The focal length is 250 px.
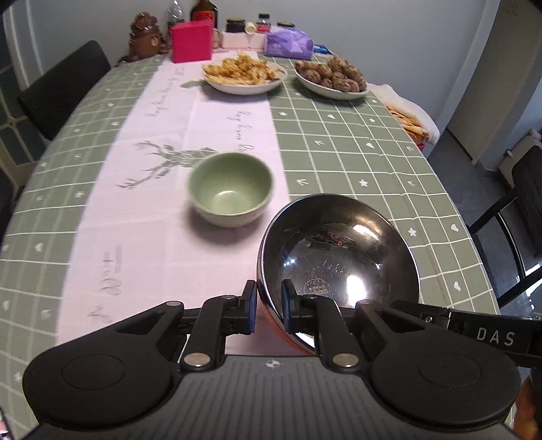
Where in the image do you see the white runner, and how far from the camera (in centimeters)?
(142, 217), 29.7 centimeters

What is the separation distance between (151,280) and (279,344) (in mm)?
153

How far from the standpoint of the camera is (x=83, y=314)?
21.5cm

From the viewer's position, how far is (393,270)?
0.190 meters

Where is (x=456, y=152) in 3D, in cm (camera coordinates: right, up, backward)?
(177.1, 70.5, -186.7)

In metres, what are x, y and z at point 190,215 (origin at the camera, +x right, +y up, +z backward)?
(-0.101, 0.014, -0.306)

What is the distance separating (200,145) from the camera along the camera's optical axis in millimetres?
383

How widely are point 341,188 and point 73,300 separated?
1.287 feet

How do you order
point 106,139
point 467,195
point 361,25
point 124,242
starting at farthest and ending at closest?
point 467,195
point 361,25
point 106,139
point 124,242

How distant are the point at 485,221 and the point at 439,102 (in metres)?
0.798

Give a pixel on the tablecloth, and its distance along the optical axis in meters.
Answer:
(356, 142), 0.429 meters

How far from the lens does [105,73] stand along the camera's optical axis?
0.591 m

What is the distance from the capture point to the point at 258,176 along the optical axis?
30.1cm

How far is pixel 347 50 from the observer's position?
836 millimetres

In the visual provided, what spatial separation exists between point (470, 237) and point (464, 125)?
2.406m

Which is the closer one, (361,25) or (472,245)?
(472,245)

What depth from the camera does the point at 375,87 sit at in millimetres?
883

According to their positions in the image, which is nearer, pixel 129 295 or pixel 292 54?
pixel 129 295

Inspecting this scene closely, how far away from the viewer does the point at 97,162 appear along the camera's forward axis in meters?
0.345
